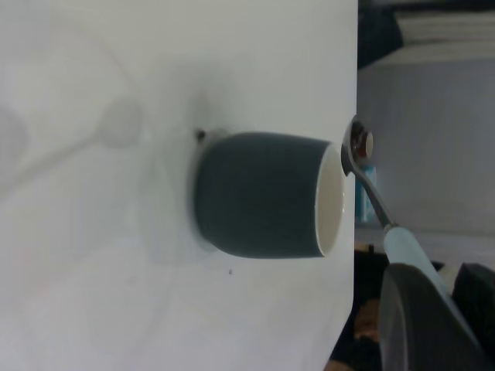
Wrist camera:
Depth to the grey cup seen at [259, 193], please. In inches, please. It's roughly 12.4 inches from the lens.
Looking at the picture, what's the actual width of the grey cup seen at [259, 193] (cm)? I'd put it at 11.8 centimeters.
